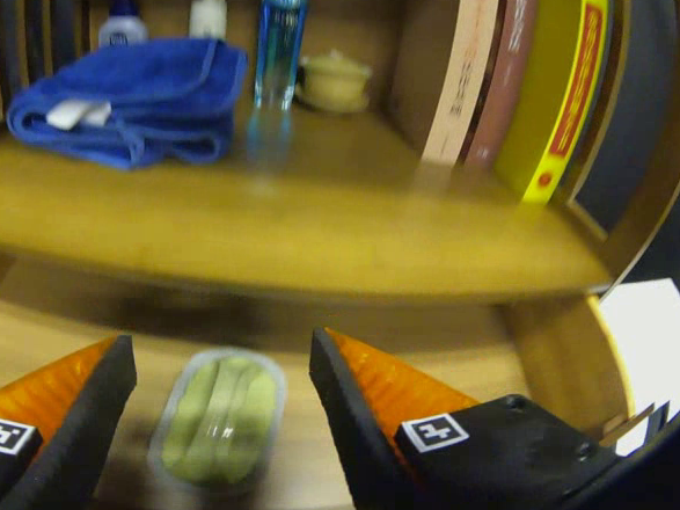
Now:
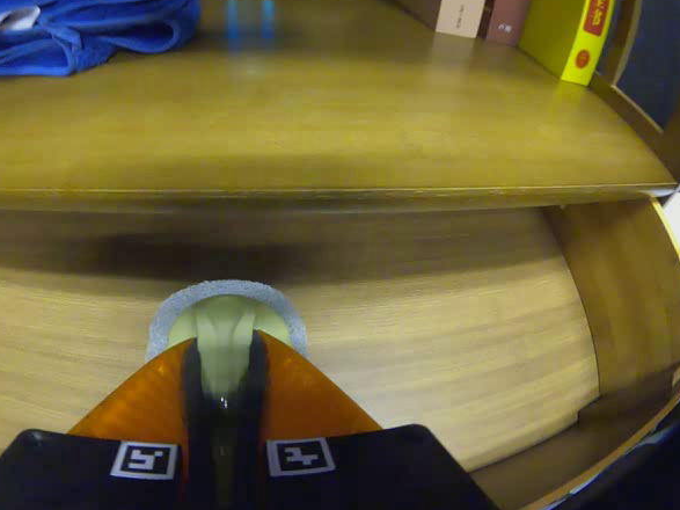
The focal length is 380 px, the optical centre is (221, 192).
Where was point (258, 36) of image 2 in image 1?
[276, 150]
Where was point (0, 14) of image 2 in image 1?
[78, 102]
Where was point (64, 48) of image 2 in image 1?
[130, 147]
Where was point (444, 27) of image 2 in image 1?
[429, 155]
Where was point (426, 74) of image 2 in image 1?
[407, 202]
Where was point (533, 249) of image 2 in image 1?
[486, 336]
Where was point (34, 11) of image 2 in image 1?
[106, 106]
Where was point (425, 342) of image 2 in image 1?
hidden
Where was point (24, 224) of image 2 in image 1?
[56, 277]
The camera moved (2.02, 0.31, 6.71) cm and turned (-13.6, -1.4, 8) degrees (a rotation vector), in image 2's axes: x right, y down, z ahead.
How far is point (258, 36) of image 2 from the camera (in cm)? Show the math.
In image 1: (276, 150)
Lens distortion: too large to triangulate
Depth by eye ~ 24.3 cm
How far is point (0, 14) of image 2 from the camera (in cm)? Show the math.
In image 1: (78, 102)
Lens distortion: too large to triangulate
Depth by eye ~ 18.7 cm
